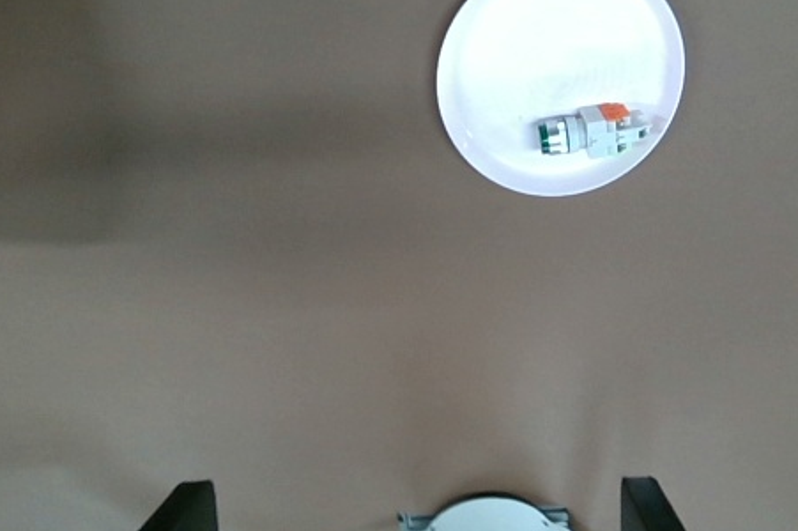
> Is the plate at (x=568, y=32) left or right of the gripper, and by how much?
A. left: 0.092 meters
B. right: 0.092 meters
B.
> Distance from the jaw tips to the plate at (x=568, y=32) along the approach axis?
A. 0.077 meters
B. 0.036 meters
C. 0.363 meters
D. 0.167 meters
C.
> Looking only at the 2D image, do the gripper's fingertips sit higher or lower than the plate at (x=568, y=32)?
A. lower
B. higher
A.
